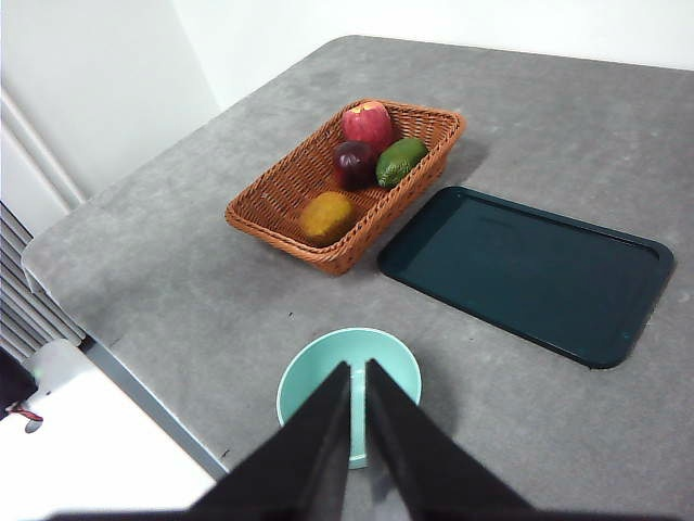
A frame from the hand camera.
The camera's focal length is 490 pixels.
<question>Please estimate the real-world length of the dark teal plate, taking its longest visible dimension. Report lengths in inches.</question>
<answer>Around 10.5 in</answer>
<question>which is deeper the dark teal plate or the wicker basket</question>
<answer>The wicker basket</answer>
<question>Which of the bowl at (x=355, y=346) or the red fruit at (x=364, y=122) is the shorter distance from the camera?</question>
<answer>The bowl</answer>
